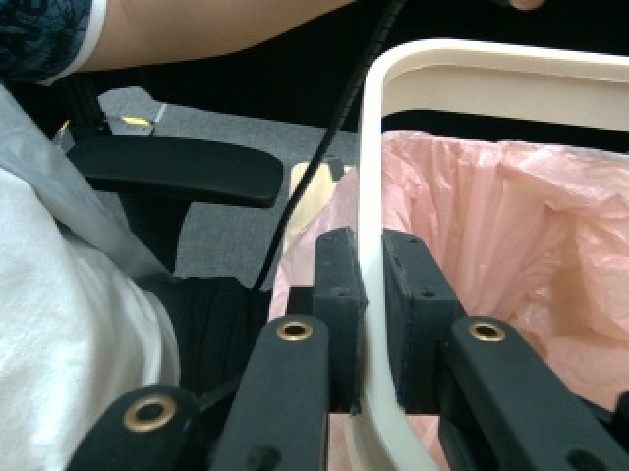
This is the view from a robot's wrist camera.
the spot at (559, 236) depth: 23.3cm
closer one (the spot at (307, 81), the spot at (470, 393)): the spot at (470, 393)
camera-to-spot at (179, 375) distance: 50.1cm
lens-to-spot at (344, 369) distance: 7.7cm
